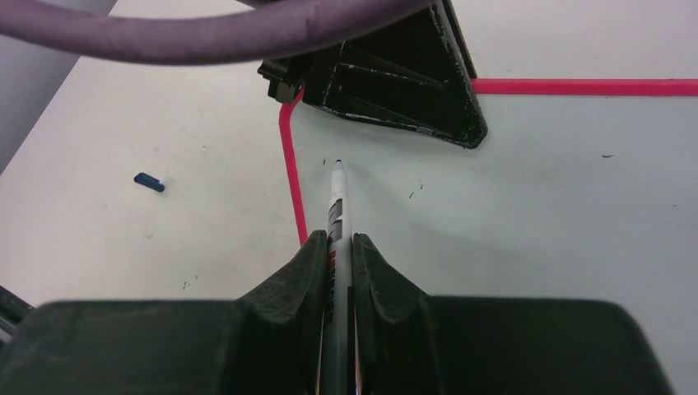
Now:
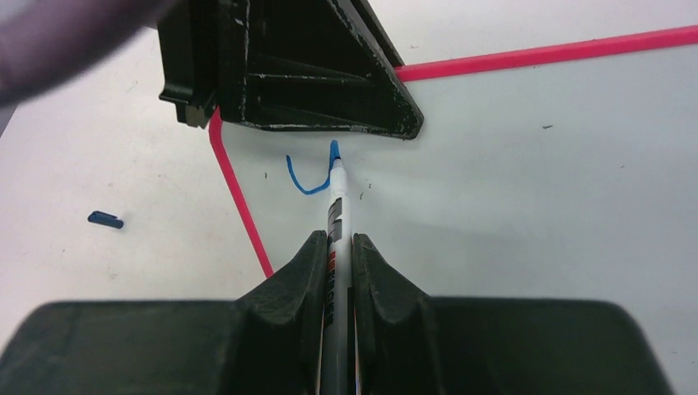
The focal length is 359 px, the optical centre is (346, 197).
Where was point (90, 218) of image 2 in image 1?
[136, 179]
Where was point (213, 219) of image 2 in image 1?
[251, 196]
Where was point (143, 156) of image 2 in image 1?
[191, 126]
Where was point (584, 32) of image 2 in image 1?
[655, 61]
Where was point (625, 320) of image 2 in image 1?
on the gripper
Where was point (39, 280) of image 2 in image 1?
[80, 229]
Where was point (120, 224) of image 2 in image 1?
[161, 188]
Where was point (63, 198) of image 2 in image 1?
[111, 155]
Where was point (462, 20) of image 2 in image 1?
[526, 33]
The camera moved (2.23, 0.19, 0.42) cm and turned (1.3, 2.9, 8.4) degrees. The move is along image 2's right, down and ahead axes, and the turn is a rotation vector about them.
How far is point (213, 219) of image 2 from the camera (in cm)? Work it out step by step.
Match in image 1: (251, 196)
Lens distortion: small
Corrected for the turn = (251, 196) rotated by (-1.3, -2.9, -8.4) degrees = (233, 220)
Parallax in x = 233 − 213 = 20 px
Pixels from centre = 233 − 346 = -113 px
Depth = (focal length × move right − pixels from centre × move ahead) ÷ parallax = (359 × 2.23 − (-113) × 0.42) ÷ 20 = (800.57 − (-47.46)) ÷ 20 = 848.03 ÷ 20 = 42.4 cm
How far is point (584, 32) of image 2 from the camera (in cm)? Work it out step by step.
Match in image 1: (655, 61)
Lens distortion: small
Corrected for the turn = (655, 61) rotated by (-1.3, -2.9, -8.4) degrees = (601, 35)
Parallax in x = 601 − 584 = 17 px
Pixels from centre = 601 − 346 = 255 px
Depth = (focal length × move right − pixels from centre × move ahead) ÷ parallax = (359 × 2.23 − 255 × 0.42) ÷ 17 = (800.57 − 107.1) ÷ 17 = 693.47 ÷ 17 = 40.8 cm
